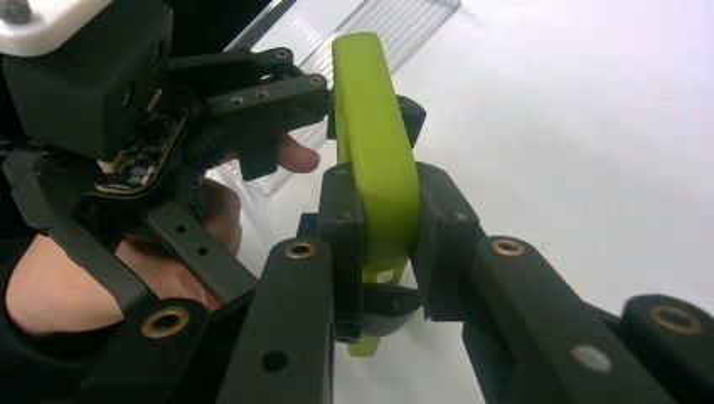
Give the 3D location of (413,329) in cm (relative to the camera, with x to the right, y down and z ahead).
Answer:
(3.6, 8.0, 22.8)

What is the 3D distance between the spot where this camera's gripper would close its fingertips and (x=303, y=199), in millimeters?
207

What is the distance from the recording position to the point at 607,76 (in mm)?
243

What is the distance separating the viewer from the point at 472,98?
0.282 metres

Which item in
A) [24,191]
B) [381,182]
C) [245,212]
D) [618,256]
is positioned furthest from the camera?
[245,212]

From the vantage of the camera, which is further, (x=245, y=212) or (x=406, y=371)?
(x=245, y=212)

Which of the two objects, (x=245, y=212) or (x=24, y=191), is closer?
(x=24, y=191)

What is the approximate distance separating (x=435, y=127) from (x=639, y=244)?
0.499 ft

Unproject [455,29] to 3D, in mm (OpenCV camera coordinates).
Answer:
(87, -152, 321)

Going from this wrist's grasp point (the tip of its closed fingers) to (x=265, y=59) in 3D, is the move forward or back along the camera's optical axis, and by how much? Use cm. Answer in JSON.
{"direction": "forward", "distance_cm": 5.9}

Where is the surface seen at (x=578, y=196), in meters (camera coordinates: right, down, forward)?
(0.134, -0.003, 0.220)

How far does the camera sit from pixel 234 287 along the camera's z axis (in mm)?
105

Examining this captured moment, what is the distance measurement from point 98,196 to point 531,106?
258 millimetres

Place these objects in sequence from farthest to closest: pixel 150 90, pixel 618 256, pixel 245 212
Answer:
pixel 245 212, pixel 618 256, pixel 150 90

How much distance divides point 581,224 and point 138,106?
0.748ft

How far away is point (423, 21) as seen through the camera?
1.116ft

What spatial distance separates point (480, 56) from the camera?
296 mm

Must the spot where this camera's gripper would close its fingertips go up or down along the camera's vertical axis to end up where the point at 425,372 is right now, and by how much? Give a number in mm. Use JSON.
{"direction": "down", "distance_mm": 94}

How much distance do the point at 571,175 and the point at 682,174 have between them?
53 millimetres

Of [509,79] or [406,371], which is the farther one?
[509,79]

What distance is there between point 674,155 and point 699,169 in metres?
0.013

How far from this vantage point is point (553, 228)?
218 mm

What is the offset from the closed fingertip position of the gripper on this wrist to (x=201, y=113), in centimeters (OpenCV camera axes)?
(-6.7, -4.0, 2.6)

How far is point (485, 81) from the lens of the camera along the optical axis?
0.931ft

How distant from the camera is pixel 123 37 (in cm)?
10.8

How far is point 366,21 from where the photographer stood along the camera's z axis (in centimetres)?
37.5

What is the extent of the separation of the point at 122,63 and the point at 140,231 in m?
0.051
